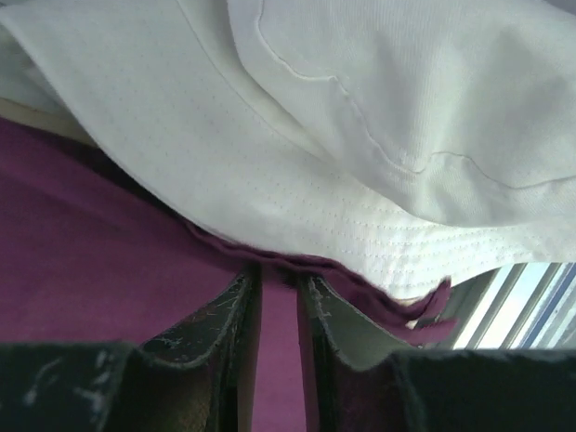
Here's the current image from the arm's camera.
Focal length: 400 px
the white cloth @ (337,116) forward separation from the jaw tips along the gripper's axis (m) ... 0.035
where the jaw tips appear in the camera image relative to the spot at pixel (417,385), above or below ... above
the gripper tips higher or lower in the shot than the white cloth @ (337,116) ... lower
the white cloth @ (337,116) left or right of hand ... right
